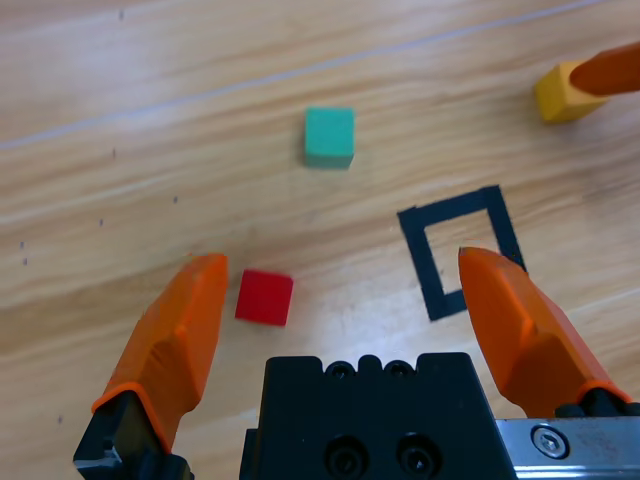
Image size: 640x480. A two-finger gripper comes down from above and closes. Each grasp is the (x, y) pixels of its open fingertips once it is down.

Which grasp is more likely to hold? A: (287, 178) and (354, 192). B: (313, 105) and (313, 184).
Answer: B

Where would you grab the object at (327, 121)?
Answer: [[293, 143], [360, 145]]

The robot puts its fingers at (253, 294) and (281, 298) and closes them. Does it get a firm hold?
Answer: No

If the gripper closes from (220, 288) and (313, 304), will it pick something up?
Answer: Yes

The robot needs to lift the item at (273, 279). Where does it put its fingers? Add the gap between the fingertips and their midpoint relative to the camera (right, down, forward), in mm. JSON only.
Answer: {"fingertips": [[231, 290], [303, 303]], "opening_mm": 62, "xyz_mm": [-44, 46, 335]}

